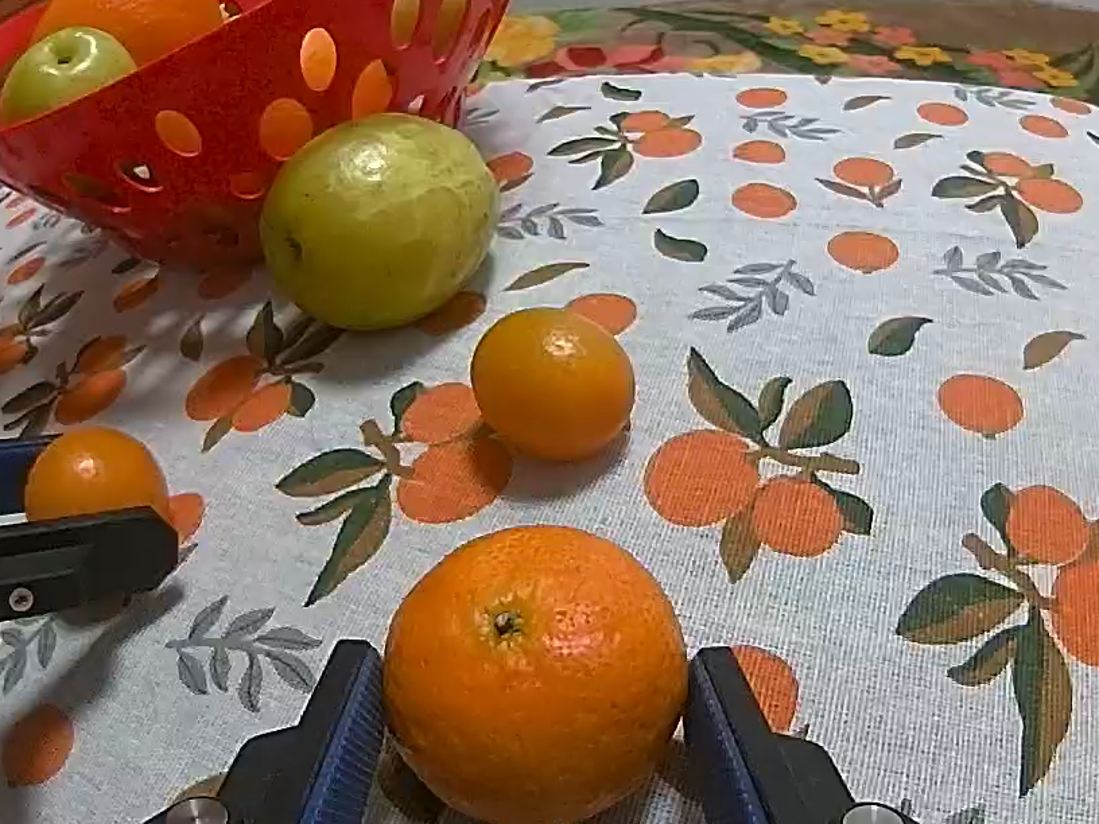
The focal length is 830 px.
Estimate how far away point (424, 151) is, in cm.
20.3
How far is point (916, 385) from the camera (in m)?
0.180
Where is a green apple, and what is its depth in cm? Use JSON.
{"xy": [377, 217], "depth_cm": 19.4}
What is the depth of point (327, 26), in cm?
18.7
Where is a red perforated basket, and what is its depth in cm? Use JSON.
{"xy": [354, 16], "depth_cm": 18.9}
